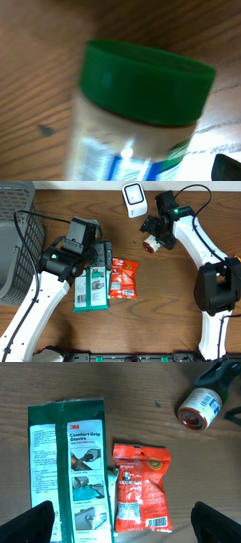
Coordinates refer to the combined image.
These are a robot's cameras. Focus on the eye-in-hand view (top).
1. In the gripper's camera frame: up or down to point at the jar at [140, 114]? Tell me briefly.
Up, in its own frame.
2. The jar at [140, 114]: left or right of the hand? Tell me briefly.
Going by the photo, right.
